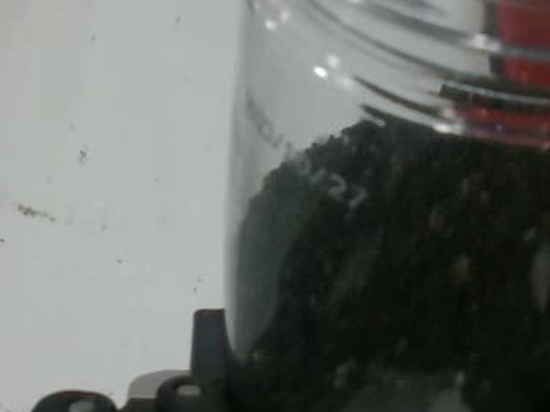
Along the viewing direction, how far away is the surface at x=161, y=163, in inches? Depth: 16.8 inches.
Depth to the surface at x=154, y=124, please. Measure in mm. 431 millimeters.
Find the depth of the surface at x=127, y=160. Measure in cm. 44.4 centimeters or so.
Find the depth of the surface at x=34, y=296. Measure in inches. About 19.6 inches.
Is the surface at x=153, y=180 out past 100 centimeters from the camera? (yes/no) no
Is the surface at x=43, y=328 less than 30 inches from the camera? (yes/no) yes
